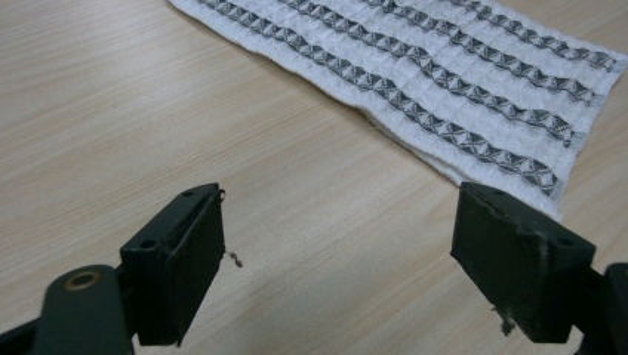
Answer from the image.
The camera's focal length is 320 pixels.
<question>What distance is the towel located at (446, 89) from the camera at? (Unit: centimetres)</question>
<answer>Roughly 18.1 centimetres</answer>
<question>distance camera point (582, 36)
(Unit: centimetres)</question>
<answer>Roughly 20.7 centimetres</answer>
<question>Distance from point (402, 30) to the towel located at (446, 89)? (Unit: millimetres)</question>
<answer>Roughly 56 millimetres</answer>
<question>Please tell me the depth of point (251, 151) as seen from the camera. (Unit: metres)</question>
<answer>Roughly 0.160 metres</answer>
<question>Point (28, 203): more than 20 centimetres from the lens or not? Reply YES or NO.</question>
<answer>NO</answer>
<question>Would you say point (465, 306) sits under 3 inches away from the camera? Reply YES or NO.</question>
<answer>NO</answer>
